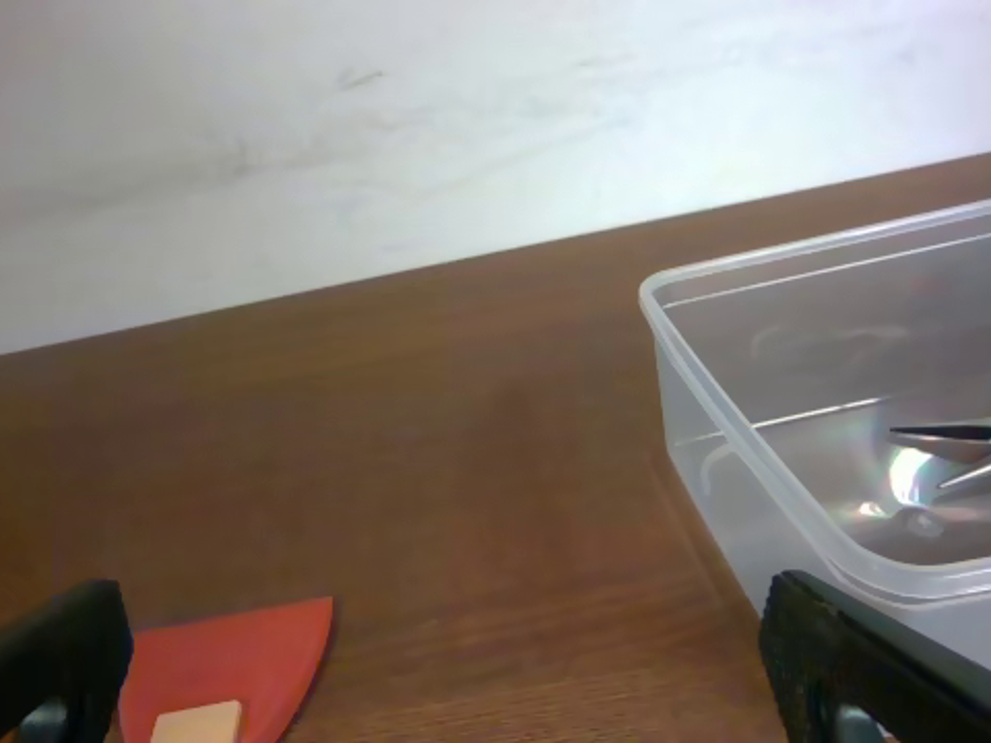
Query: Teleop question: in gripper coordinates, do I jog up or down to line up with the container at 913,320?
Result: Down
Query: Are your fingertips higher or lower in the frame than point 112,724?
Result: Higher
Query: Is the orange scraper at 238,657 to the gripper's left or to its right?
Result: Left
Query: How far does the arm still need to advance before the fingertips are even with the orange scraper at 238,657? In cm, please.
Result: 13.2 cm
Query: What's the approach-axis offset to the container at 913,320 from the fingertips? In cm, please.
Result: 23.5 cm
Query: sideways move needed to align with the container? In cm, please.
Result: Right 22.8 cm
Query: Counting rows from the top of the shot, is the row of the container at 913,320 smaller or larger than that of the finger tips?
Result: Smaller
